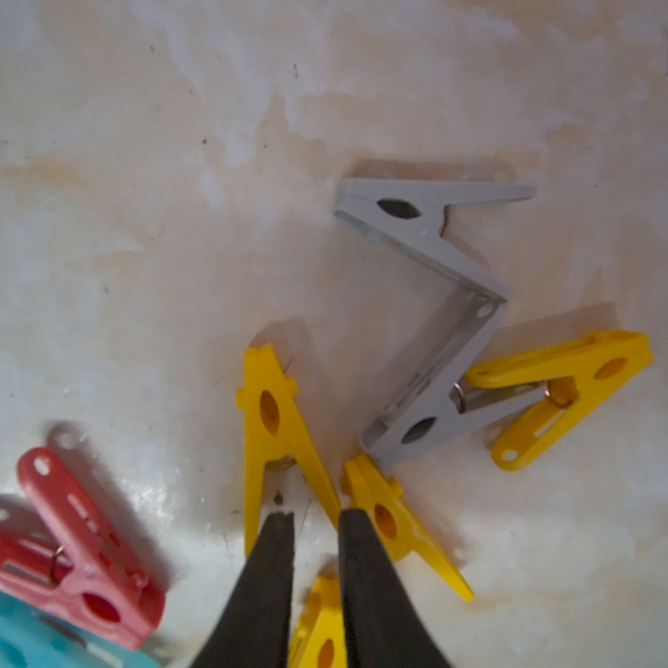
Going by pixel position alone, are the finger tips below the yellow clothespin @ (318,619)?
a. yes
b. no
b.
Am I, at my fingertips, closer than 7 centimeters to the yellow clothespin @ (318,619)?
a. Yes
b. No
a.
